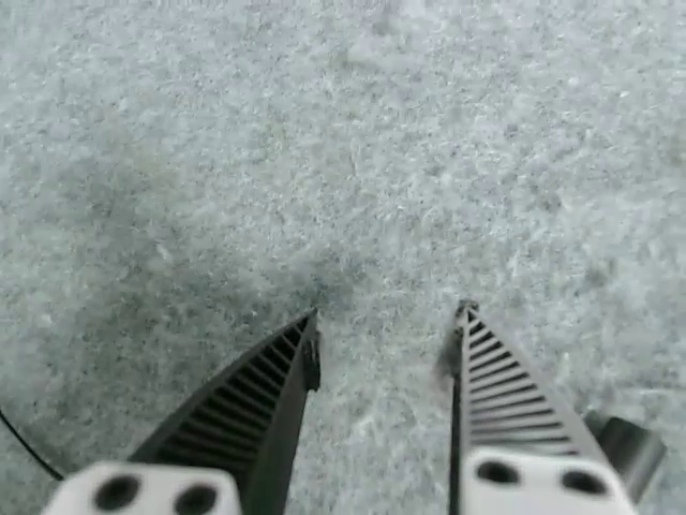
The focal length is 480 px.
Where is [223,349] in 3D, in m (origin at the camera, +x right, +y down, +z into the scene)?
(-0.046, 0.035, 0.186)

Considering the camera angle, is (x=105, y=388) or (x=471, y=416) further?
(x=105, y=388)

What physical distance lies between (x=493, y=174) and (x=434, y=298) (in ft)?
0.201

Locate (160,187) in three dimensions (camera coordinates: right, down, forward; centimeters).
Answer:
(-8.2, -3.2, 21.8)

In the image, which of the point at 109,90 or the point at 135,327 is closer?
the point at 135,327

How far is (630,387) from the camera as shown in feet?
0.547

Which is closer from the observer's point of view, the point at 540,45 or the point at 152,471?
the point at 152,471

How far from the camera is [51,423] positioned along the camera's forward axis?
0.597 ft

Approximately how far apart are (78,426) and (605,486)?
17.7 centimetres

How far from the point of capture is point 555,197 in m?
0.197

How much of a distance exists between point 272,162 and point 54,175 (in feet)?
0.340

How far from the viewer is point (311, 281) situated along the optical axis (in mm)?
193

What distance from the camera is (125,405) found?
0.182 m

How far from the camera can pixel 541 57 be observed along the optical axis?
226 mm

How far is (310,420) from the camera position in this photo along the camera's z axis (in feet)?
0.566

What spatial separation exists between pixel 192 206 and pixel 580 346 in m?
0.165

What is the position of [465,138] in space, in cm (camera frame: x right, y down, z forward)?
(5.4, -5.2, 21.2)

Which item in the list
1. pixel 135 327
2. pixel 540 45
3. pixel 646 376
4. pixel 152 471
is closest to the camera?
pixel 152 471

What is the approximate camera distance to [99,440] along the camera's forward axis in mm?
178

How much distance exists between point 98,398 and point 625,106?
24.8 cm

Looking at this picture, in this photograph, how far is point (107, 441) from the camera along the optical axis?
0.581 feet

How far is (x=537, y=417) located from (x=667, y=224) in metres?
0.142

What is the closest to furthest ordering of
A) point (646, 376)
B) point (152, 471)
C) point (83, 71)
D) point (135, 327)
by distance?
point (152, 471) < point (646, 376) < point (135, 327) < point (83, 71)
